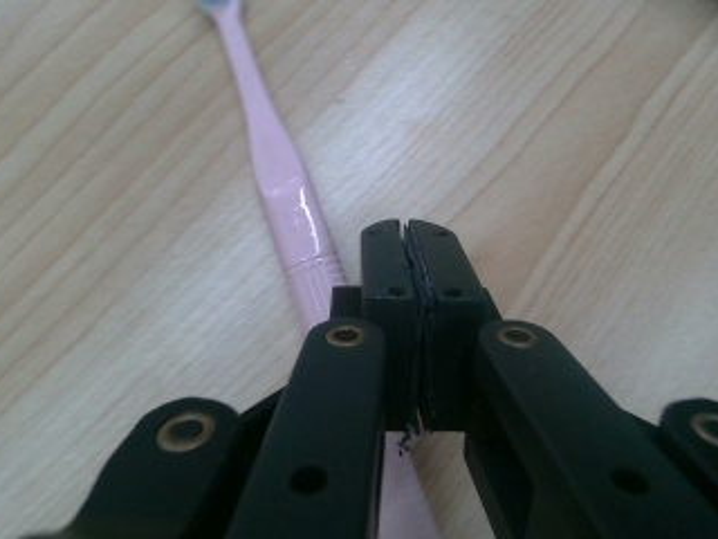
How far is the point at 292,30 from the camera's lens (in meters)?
0.134

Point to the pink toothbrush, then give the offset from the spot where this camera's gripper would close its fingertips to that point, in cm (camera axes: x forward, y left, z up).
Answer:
(283, 192), offset (1.0, 3.2, 2.1)

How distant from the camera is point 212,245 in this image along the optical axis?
117 millimetres

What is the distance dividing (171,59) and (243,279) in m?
0.064

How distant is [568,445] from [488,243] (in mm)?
72

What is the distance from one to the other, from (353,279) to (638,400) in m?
0.073

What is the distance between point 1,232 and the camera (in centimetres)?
11.6

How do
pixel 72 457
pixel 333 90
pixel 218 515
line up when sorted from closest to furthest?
pixel 218 515 → pixel 72 457 → pixel 333 90

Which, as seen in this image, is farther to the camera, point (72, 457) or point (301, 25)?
point (301, 25)

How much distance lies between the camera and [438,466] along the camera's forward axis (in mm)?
105

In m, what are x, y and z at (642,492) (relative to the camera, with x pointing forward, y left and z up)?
(0.049, -0.029, -0.023)

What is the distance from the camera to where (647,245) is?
0.122 m

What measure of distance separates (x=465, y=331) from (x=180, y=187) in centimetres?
8.0

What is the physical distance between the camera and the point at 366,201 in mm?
122

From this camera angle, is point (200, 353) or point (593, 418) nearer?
point (593, 418)

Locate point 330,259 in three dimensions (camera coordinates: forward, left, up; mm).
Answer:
(117, 7, 2)

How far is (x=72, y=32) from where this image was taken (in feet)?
0.427

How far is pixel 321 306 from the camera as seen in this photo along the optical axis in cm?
11.3
